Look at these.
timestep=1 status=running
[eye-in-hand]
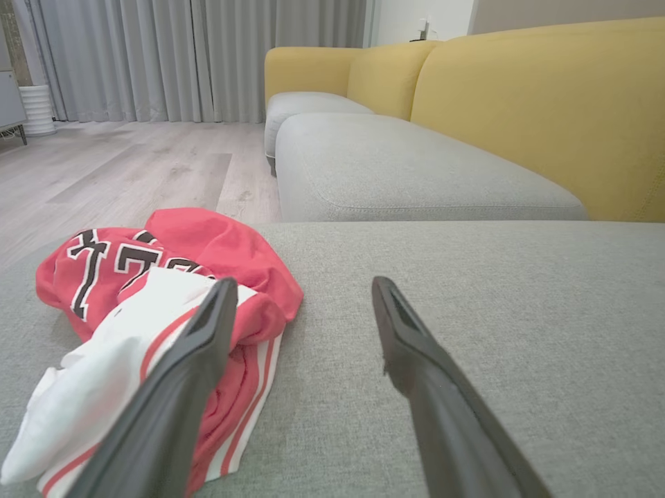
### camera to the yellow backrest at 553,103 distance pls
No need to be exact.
about 3 ft

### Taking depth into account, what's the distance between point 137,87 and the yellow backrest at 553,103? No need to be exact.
about 11 ft

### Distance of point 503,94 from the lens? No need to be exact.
about 3 ft

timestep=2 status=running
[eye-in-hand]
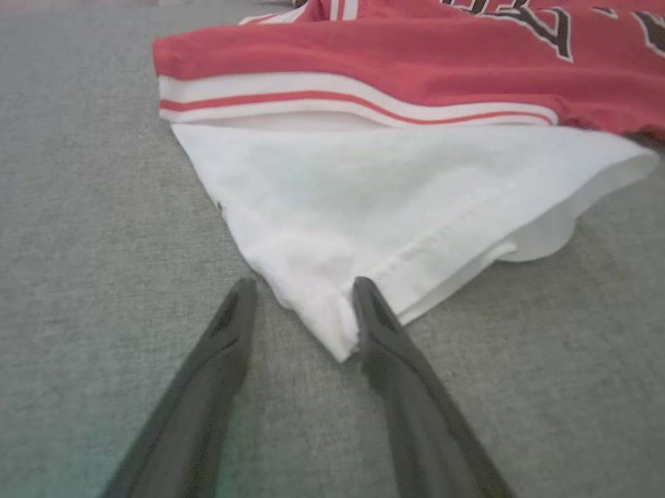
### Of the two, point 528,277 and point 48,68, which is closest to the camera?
point 528,277

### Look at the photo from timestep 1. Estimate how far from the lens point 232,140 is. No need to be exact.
about 8 ft

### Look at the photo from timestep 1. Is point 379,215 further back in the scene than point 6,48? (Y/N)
N

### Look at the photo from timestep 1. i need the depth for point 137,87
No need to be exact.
about 10 ft

